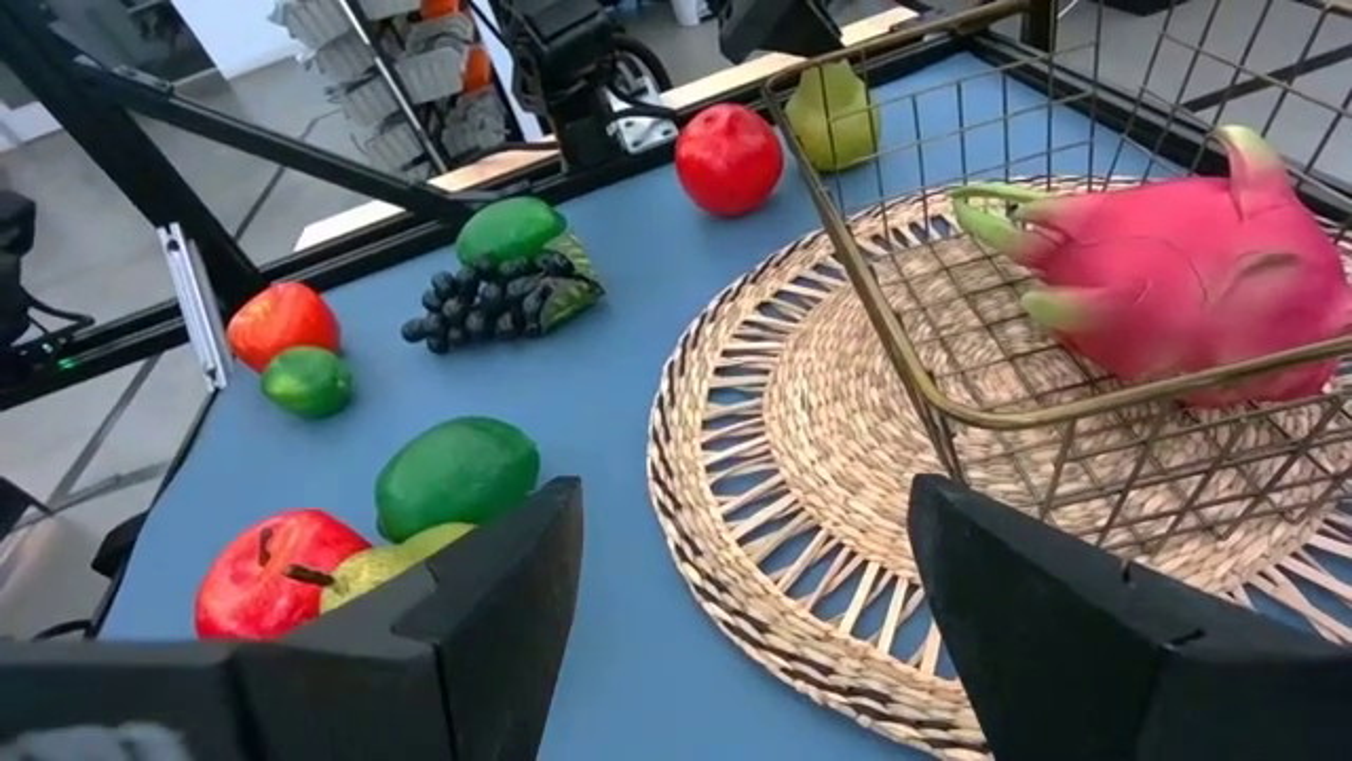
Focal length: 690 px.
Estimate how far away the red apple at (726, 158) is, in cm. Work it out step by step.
Real size ≈ 7.6 cm
Edge pixels: (690, 122), (765, 197)
Size in the image = √((765 − 690)² + (197 − 122)²) = 106 px
Distance = focal length × real size ÷ size in the image = 690 × 7.6 ÷ 106 = 49.5 cm
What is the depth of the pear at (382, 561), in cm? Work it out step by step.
Real size ≈ 5.9 cm
Edge pixels: (321, 592), (457, 524)
Size in the image = √((457 − 321)² + (592 − 524)²) = 152 px
Distance = focal length × real size ÷ size in the image = 690 × 5.9 ÷ 152 = 26.8 cm
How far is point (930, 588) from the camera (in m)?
0.098
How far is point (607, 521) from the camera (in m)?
0.346
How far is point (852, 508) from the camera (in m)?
0.306
